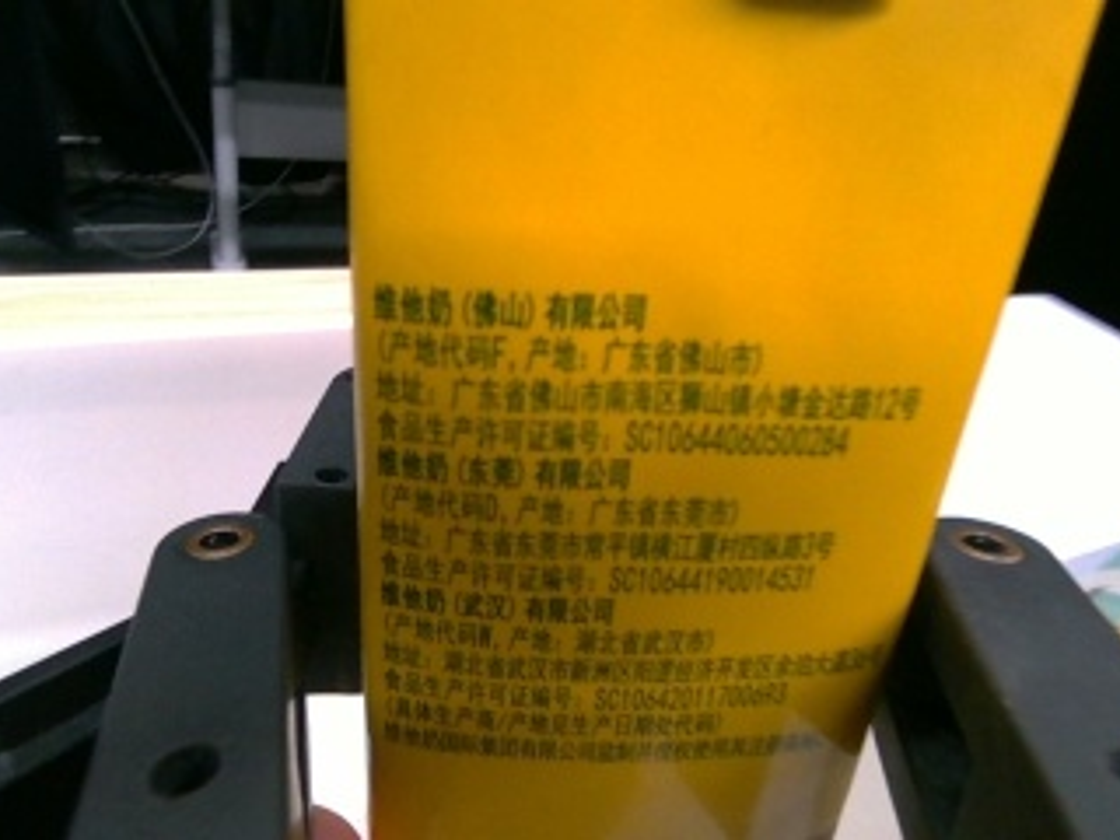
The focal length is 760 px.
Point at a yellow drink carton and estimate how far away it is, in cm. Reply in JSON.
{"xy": [694, 383], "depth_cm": 5.8}
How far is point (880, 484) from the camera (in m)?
0.063
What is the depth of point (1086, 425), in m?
0.367
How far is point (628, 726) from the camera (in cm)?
7.1
